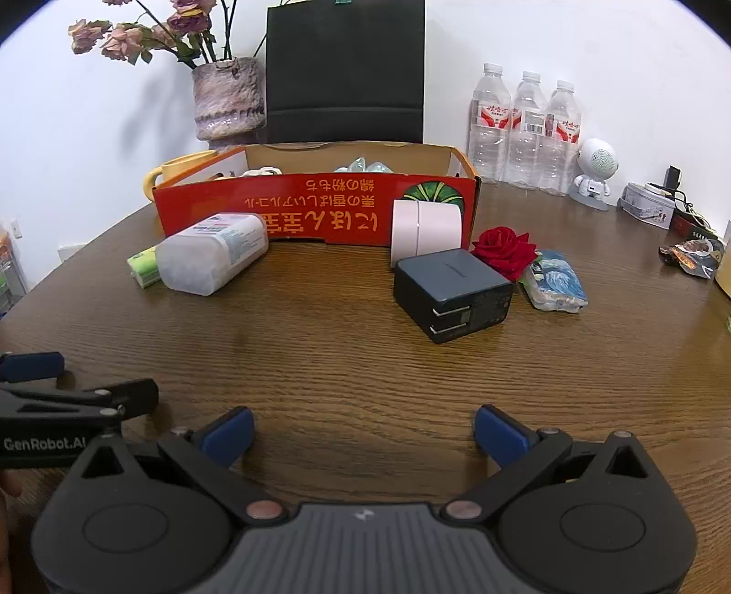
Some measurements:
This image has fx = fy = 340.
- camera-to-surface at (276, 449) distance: 14.1 centimetres.
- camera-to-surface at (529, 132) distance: 45.4 centimetres.
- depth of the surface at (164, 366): 18.0 centimetres.
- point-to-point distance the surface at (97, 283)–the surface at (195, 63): 43.4 centimetres.
